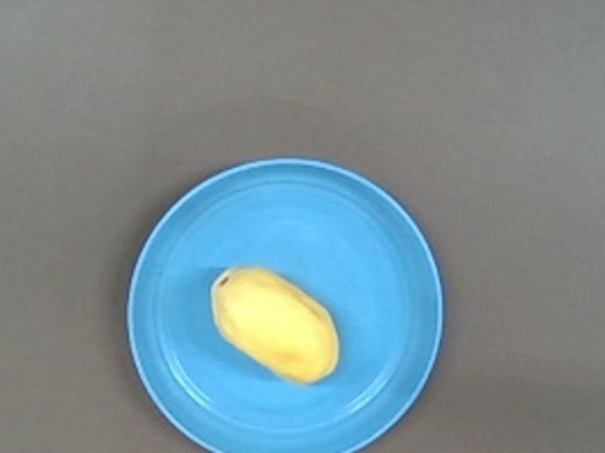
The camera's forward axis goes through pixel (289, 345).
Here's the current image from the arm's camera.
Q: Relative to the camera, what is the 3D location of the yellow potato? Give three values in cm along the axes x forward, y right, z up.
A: (51.5, -1.3, 1.9)
